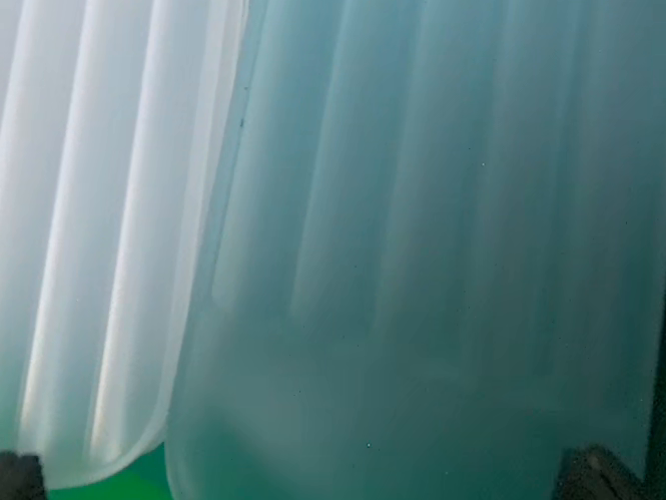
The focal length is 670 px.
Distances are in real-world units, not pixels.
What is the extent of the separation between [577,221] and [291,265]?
48 millimetres

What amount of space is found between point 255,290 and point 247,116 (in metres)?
0.03

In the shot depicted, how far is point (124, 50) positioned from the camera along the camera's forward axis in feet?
0.43

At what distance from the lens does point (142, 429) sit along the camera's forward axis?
0.452 feet

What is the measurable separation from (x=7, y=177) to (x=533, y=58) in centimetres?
10.5

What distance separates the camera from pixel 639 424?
11.7cm

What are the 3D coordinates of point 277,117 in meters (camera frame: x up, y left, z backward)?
(0.023, 0.010, -0.122)

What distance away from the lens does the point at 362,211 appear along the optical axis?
0.398 ft

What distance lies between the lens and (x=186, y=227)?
13.4 cm

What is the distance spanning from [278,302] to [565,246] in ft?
0.16

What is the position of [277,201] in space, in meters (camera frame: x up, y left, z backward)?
(0.009, 0.010, -0.123)

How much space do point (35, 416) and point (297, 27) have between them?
0.286 ft

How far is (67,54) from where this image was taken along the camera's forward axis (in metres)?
0.13

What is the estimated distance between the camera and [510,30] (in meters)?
0.12

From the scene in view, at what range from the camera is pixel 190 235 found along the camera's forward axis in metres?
0.13

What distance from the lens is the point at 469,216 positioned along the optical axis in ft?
0.39

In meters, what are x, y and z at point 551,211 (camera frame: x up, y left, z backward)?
(0.007, -0.036, -0.118)
